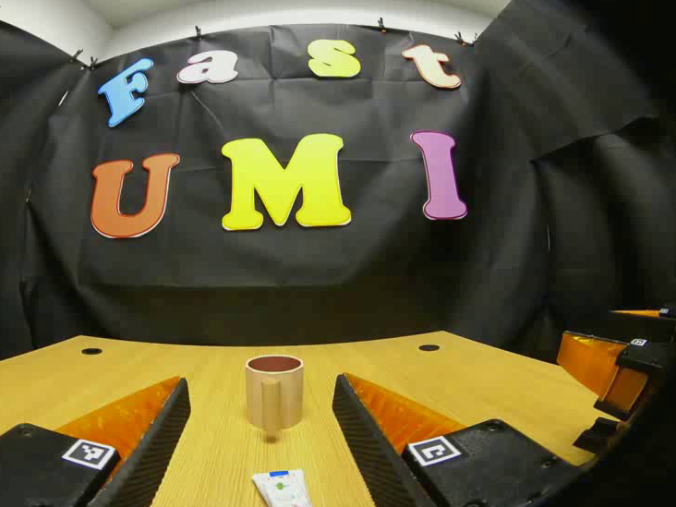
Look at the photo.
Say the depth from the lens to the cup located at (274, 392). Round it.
Around 10 in.

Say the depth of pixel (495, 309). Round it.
Around 30 in.

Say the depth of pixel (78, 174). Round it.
Around 23 in.

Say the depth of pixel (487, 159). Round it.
Around 34 in.

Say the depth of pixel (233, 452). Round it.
Around 9 in.

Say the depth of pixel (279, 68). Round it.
Around 30 in.

